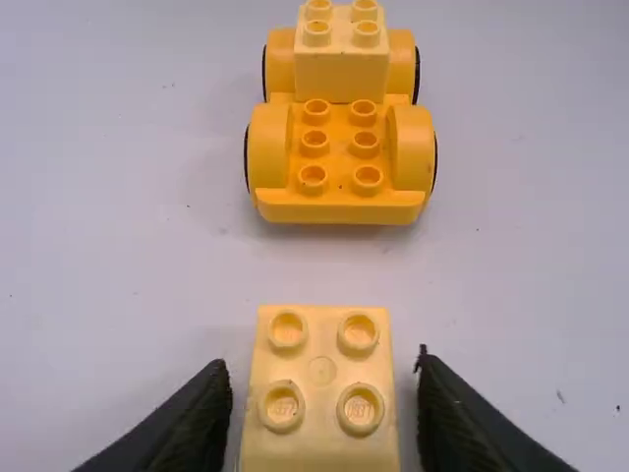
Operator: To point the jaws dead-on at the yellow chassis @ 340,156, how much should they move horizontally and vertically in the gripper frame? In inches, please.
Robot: Go 0.2 inches right and 1.7 inches up.
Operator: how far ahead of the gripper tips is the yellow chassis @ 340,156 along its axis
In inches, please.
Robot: 1.9 inches forward.
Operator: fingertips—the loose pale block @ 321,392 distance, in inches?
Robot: The gap is 0.5 inches.
